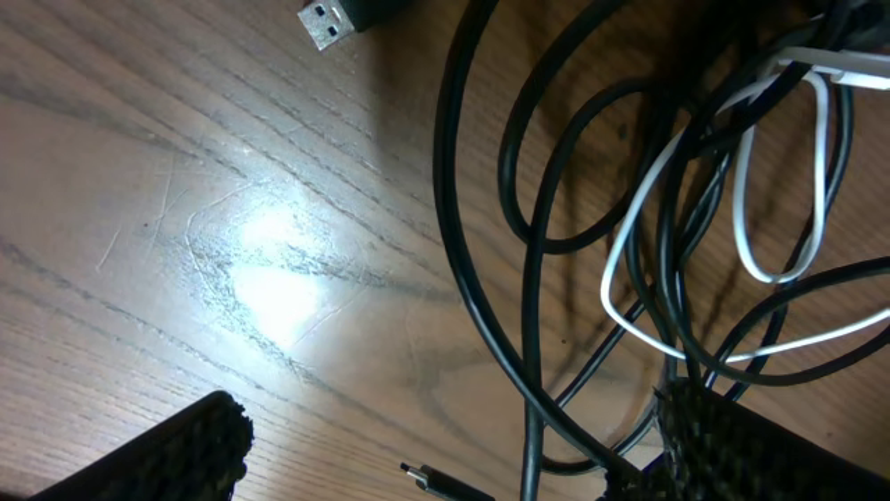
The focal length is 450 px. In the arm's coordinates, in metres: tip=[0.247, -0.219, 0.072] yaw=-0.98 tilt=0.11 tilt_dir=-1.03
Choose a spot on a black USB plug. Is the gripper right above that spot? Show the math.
Black USB plug: pixel (338, 27)
Spot straight below the gripper: (421, 242)
Offset right in the picture ~ -0.024 m
Offset up in the picture ~ 0.073 m
Picture right, in the arm's axes = (cos(yaw), sin(yaw)) = (cos(-0.98), sin(-0.98)) = (0.557, -0.830)
Picture up, in the arm's axes = (-sin(yaw), cos(yaw)) = (0.830, 0.557)
Move = offset right * picture right + offset up * picture up = -0.024 * (0.557, -0.830) + 0.073 * (0.830, 0.557) = (0.047, 0.061) m
New position = tip + move = (0.247, -0.219) + (0.047, 0.061) = (0.294, -0.158) m
Distance to move = sqrt(0.047**2 + 0.061**2) = 0.077 m
Lined up (within 0.02 m)? 0.077 >= 0.02, so no
